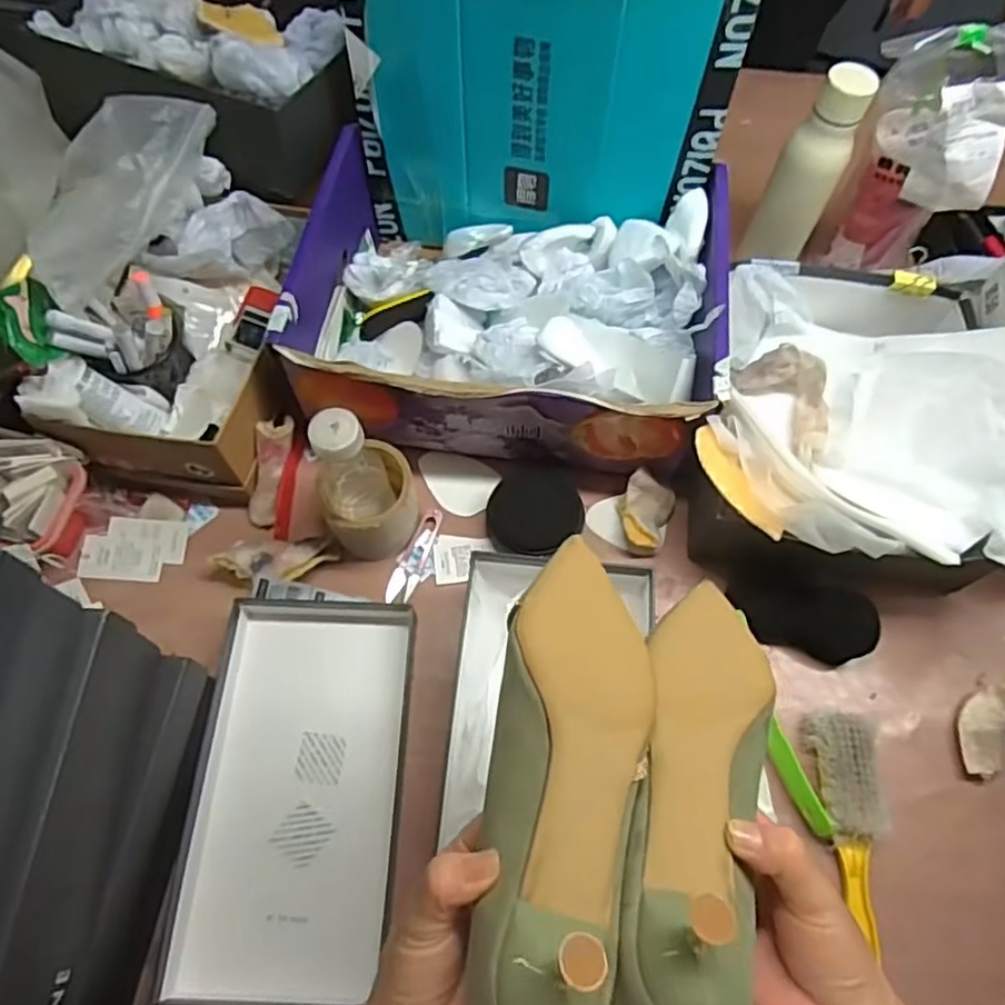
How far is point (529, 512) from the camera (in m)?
0.685
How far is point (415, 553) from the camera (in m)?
0.681
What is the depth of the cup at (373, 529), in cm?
64.8
